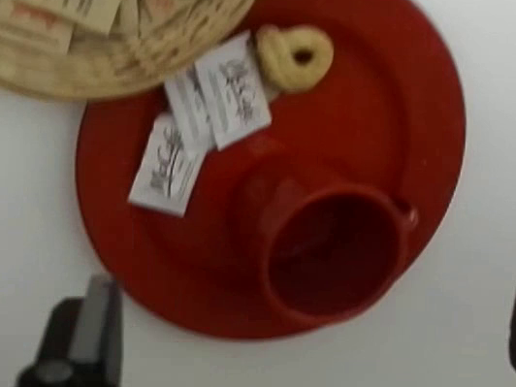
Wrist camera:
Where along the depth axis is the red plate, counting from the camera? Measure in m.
0.480
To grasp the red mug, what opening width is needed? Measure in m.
0.110
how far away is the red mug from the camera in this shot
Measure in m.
0.477
